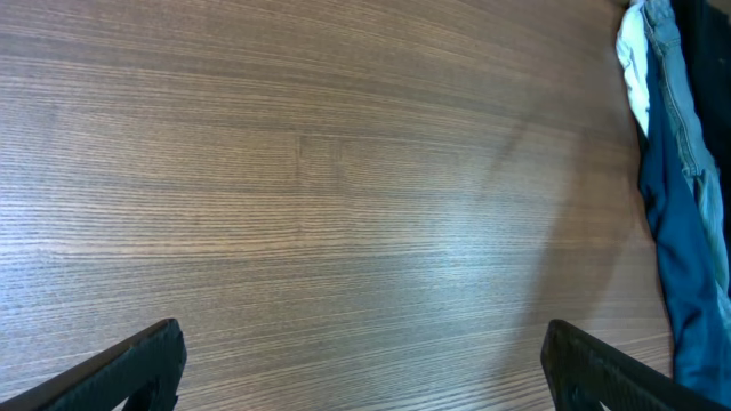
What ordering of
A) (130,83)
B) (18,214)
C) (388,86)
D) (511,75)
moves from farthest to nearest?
(511,75), (388,86), (130,83), (18,214)

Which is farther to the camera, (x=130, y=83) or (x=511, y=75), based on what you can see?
(x=511, y=75)

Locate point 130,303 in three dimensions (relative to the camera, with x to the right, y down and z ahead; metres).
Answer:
(-0.154, 0.063, 0.240)

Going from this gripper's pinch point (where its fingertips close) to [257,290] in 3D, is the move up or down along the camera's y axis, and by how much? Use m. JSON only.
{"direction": "down", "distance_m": 0.029}

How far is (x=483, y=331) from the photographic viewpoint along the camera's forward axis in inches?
14.30

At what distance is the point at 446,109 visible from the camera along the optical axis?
38.8cm

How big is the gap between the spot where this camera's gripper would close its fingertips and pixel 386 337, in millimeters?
236

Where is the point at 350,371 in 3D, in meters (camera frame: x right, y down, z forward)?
(-0.013, 0.133, 0.297)

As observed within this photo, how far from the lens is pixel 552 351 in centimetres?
9.1

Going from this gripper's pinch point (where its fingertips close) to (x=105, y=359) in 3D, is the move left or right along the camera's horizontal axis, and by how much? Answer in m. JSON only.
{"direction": "left", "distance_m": 0.049}

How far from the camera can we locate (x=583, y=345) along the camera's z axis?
78 mm

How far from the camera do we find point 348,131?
333mm

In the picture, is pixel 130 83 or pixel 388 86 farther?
pixel 388 86

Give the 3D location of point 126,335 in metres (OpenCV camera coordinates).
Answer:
(-0.154, 0.083, 0.236)

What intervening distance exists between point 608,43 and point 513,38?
0.689 ft

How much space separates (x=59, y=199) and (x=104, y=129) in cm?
5.3

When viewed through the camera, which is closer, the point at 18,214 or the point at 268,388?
the point at 18,214

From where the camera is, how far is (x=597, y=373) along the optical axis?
0.073 m

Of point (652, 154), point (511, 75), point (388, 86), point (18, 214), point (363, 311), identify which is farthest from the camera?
point (652, 154)

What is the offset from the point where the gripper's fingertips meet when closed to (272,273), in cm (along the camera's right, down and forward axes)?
(-7.1, 1.8, 18.9)

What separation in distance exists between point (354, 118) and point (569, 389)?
11.34 inches

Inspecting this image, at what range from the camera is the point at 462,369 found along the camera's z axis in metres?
0.345

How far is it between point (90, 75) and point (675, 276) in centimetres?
68.8

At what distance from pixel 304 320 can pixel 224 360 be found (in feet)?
0.205

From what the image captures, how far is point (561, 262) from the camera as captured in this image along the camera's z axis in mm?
429

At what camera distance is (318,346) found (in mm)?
290

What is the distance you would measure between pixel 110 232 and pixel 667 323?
0.655 metres
